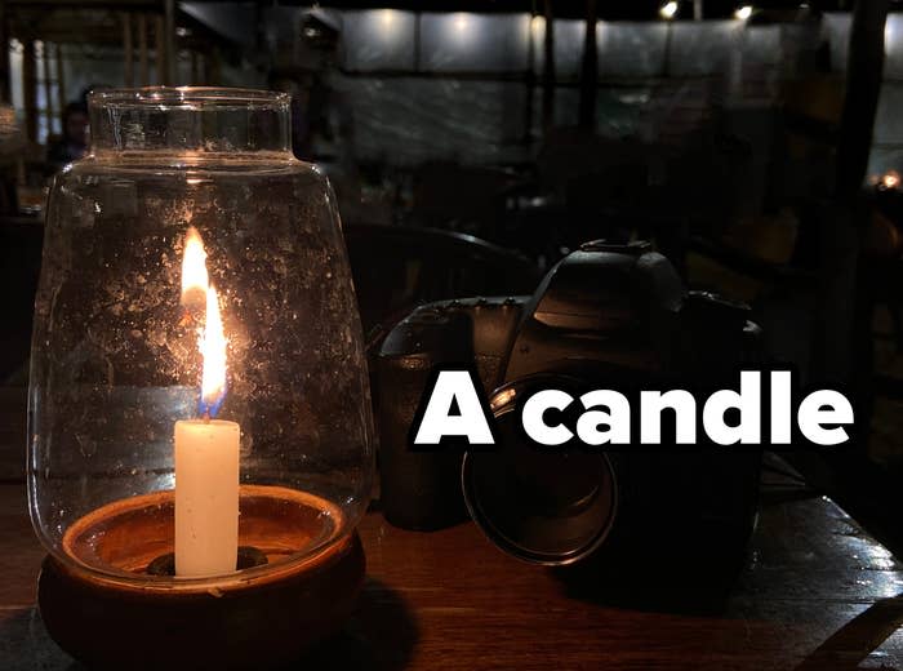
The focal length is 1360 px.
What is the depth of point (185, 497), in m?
0.437
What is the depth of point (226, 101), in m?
0.458
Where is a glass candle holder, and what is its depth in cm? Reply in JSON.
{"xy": [195, 355], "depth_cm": 50.1}
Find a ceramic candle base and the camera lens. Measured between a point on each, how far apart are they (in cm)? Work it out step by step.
Ceramic candle base: pixel (199, 605), depth ≈ 41.4 cm
Camera lens: pixel (538, 493), depth ≈ 56.2 cm
Gap in the image plane ≈ 11.4 cm
Depth gap = 56.2 - 41.4 = 14.8 cm
Total distance = sqrt(gap in the image plane^2 + depth gap^2) = sqrt(11.4^2 + 14.8^2) = 18.7 cm
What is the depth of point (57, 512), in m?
0.486
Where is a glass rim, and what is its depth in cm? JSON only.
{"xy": [188, 97], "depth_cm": 45.8}
